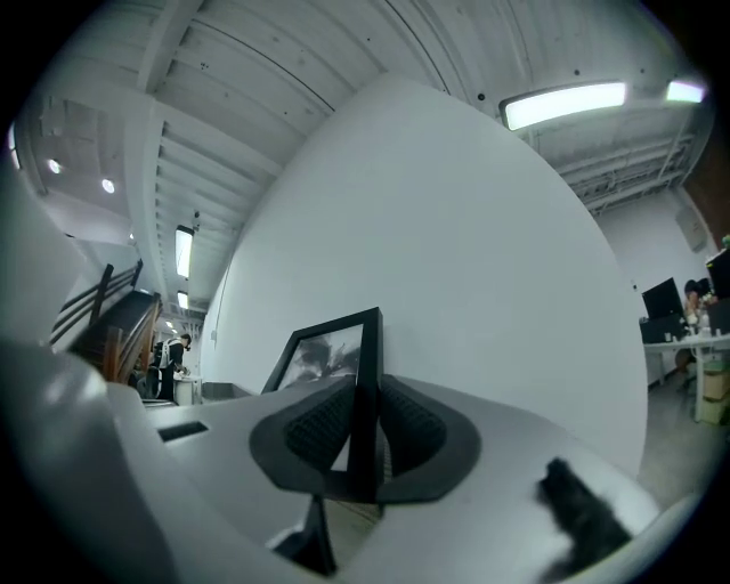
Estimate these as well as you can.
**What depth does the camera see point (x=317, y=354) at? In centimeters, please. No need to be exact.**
15

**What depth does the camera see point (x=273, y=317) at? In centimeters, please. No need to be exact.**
40

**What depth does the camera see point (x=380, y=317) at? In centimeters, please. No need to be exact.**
16

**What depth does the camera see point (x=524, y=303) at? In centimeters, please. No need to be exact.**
12

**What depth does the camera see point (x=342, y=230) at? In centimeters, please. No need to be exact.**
30

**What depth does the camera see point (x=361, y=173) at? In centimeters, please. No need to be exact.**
33

